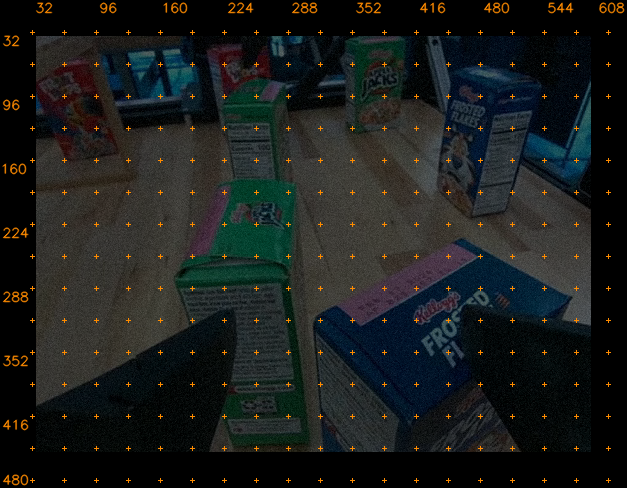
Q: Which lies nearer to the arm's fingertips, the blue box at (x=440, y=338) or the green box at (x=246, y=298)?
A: blue box
